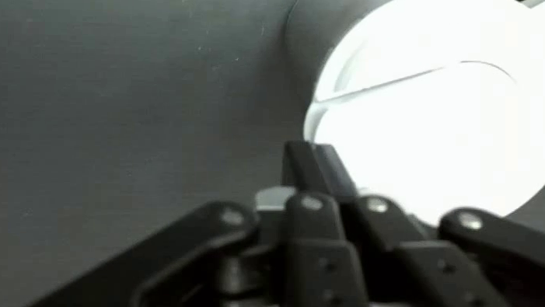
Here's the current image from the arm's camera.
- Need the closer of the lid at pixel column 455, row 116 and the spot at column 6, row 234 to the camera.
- the lid at pixel column 455, row 116
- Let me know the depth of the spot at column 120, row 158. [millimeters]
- 461 millimeters
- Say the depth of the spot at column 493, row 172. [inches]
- 7.9 inches
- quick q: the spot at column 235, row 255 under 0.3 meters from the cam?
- yes
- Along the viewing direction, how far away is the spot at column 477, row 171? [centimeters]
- 20.0 centimeters
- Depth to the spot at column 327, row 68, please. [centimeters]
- 19.4 centimeters
